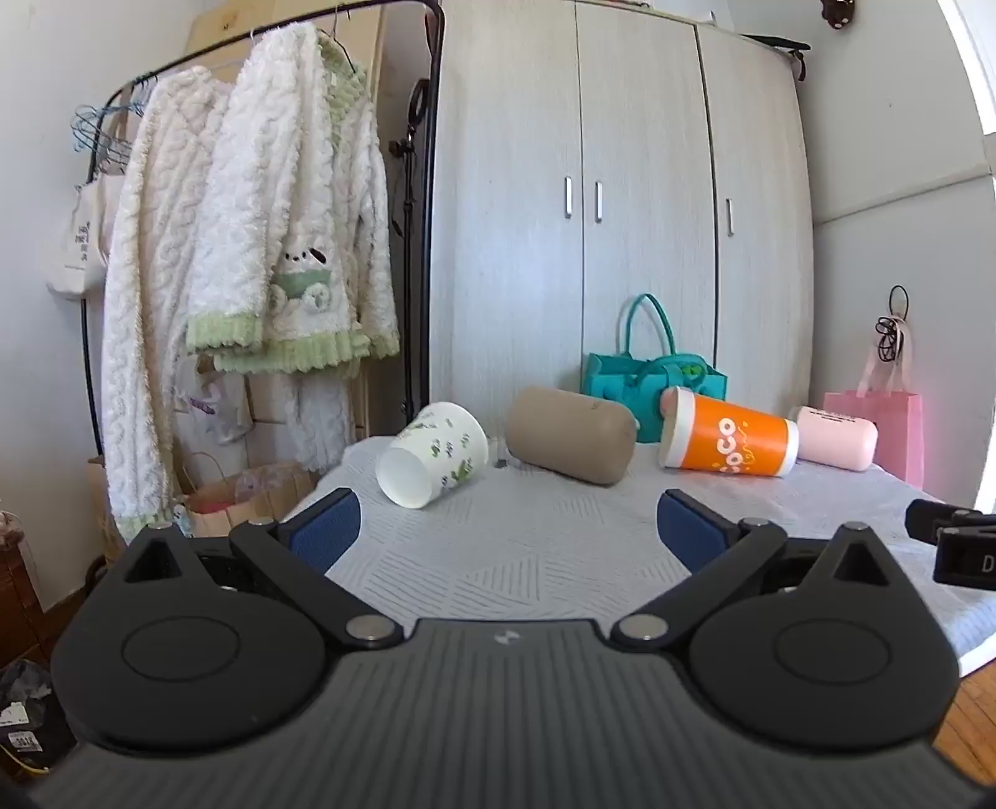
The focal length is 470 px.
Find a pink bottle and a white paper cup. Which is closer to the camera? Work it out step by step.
Pink bottle: pixel (831, 439), depth ≈ 41.9 cm
White paper cup: pixel (441, 450), depth ≈ 34.6 cm
Comparison: 34.6 < 41.9
Closer to the camera: white paper cup
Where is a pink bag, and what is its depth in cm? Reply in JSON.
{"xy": [897, 411], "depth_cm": 69.3}
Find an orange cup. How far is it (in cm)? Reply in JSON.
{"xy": [707, 434], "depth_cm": 39.8}
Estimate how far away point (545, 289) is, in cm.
101.9
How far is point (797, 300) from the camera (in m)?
1.078
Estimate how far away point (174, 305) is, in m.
0.684
